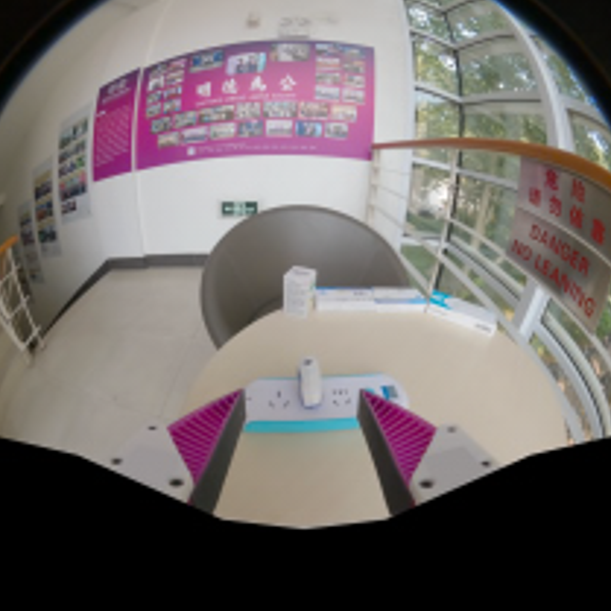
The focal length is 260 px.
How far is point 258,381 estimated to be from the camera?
279mm

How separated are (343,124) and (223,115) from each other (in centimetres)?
101.9

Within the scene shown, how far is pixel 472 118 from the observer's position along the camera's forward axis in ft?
4.882

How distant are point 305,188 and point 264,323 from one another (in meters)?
1.921

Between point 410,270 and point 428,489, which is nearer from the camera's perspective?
point 428,489

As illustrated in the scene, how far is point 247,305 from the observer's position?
976 millimetres

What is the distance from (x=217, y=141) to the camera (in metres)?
1.762

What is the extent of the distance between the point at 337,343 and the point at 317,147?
6.560 ft

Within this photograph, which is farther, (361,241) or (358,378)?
(361,241)

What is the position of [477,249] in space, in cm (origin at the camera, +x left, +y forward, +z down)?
(-163.6, 197.7, -51.2)

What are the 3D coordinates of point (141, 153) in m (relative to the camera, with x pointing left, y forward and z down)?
(1.557, 1.710, -1.426)

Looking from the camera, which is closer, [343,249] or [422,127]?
[343,249]

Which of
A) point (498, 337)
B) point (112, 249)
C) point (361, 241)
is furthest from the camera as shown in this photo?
point (112, 249)

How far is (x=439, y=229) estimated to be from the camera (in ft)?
7.589

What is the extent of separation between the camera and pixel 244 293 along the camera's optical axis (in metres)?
0.969

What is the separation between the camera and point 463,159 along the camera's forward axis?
1.834 metres

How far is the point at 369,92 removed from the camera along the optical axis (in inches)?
60.22

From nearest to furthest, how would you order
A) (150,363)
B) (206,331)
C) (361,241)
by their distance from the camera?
(361,241) < (150,363) < (206,331)

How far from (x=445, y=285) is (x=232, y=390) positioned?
8.695ft

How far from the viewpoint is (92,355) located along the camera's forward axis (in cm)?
125.4

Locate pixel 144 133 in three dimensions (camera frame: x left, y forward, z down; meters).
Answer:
(1.506, 1.587, -1.593)

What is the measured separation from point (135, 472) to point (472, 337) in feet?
1.661

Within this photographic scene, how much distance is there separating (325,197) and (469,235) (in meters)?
1.454
